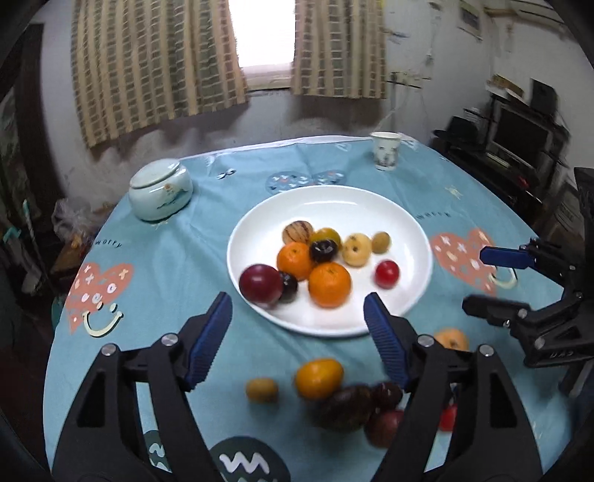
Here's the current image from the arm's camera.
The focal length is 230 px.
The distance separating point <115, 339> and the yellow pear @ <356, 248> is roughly 31.8 centimeters.
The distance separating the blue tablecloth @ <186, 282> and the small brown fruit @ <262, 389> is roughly 17.1 centimeters.
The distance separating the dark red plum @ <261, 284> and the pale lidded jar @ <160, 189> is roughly 28.1 centimeters.
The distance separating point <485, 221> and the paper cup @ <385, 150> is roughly 26.8 centimeters.
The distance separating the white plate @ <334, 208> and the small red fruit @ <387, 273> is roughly 15.6 centimeters.
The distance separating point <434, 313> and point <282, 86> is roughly 105.9 centimeters.
